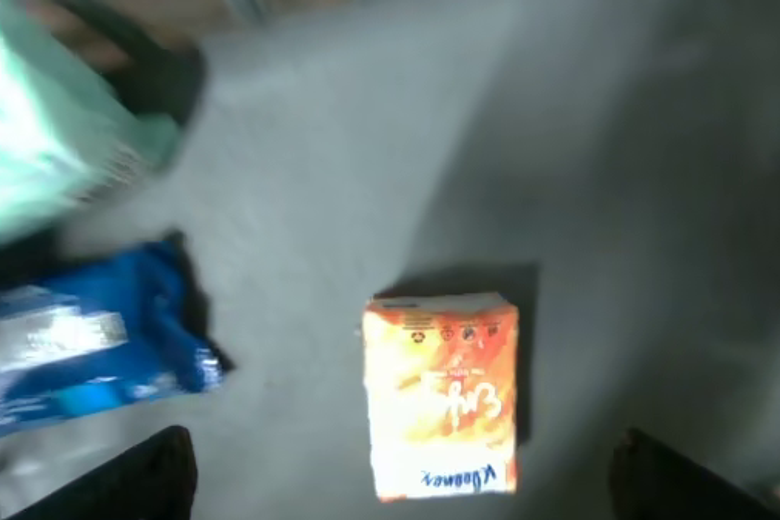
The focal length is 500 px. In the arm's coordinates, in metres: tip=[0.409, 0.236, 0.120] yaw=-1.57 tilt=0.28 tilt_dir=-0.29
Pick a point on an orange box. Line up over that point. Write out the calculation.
Orange box: at (441, 397)
Going straight down, the gripper lands at: (378, 337)
Gap right in the image ≈ 0.021 m
Gap up in the image ≈ -0.020 m
Image right, in the arm's axes = (cos(yaw), sin(yaw)) = (cos(-1.57), sin(-1.57)) = (0.001, -1.000)
Image up, in the arm's axes = (-sin(yaw), cos(yaw)) = (1.000, 0.001)
Move = gap right * image right + gap up * image up = 0.021 * (0.001, -1.000) + (-0.020) * (1.000, 0.001) = (-0.020, -0.021) m
Target = tip + move = (0.409, 0.236) + (-0.020, -0.021) = (0.389, 0.215) m
Length of the move = sqrt((-0.020)^2 + (-0.021)^2) = 0.029 m
Already lined up (within 0.02 m)? 0.029 >= 0.02, so no
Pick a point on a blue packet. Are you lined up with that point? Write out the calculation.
Blue packet: at (57, 363)
Going straight down, the gripper lands at: (378, 337)
Gap right in the image ≈ -0.109 m
Gap up in the image ≈ -0.009 m
Image right, in the arm's axes = (cos(yaw), sin(yaw)) = (cos(-1.57), sin(-1.57)) = (0.001, -1.000)
Image up, in the arm's axes = (-sin(yaw), cos(yaw)) = (1.000, 0.001)
Move = gap right * image right + gap up * image up = -0.109 * (0.001, -1.000) + (-0.009) * (1.000, 0.001) = (-0.009, 0.109) m
Target = tip + move = (0.409, 0.236) + (-0.009, 0.109) = (0.400, 0.345) m
Length of the move = sqrt((-0.009)^2 + 0.109^2) = 0.109 m
Lined up (within 0.02 m)? 0.109 >= 0.02, so no
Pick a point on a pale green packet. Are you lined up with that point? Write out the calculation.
Pale green packet: at (10, 131)
Going straight down, the gripper lands at: (378, 337)
Gap right in the image ≈ -0.096 m
Gap up in the image ≈ 0.063 m
Image right, in the arm's axes = (cos(yaw), sin(yaw)) = (cos(-1.57), sin(-1.57)) = (0.001, -1.000)
Image up, in the arm's axes = (-sin(yaw), cos(yaw)) = (1.000, 0.001)
Move = gap right * image right + gap up * image up = -0.096 * (0.001, -1.000) + 0.063 * (1.000, 0.001) = (0.063, 0.096) m
Target = tip + move = (0.409, 0.236) + (0.063, 0.096) = (0.472, 0.332) m
Length of the move = sqrt(0.063^2 + 0.096^2) = 0.115 m
Lined up (within 0.02 m)? 0.115 >= 0.02, so no
